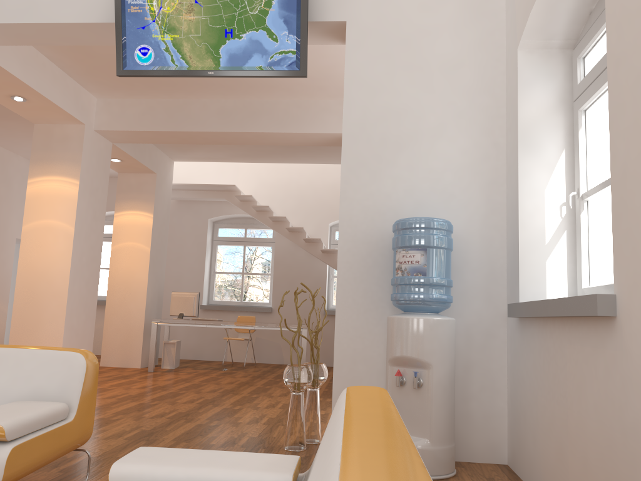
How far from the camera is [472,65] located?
3.88m

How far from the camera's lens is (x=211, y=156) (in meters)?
9.05

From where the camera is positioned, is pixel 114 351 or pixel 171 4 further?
pixel 114 351

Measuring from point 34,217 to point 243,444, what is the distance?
419 centimetres

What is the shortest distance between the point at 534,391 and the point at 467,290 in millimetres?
861

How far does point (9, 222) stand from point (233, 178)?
12.7ft

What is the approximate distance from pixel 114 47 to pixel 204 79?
1001 millimetres

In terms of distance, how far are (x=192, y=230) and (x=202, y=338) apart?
6.68 feet

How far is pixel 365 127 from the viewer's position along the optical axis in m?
3.88

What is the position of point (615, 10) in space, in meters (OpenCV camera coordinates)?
(1.12, -0.87, 2.11)

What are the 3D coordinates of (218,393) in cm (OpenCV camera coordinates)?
(-111, 167, 605)

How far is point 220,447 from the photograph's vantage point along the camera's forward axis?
363 centimetres

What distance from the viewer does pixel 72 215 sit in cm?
636

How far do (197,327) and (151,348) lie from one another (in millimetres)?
2339

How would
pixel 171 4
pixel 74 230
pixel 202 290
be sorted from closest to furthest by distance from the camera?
pixel 171 4 < pixel 74 230 < pixel 202 290

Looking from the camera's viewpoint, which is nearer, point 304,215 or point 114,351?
point 114,351

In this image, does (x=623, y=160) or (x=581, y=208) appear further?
(x=581, y=208)

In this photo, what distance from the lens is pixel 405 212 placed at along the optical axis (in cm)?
378

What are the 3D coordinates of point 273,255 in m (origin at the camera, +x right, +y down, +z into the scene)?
(-0.89, 0.29, 10.65)

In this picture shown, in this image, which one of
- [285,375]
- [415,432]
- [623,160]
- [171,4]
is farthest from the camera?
[171,4]

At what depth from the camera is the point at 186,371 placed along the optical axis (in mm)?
8202

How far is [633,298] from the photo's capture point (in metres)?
1.89

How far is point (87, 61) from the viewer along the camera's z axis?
18.8 feet
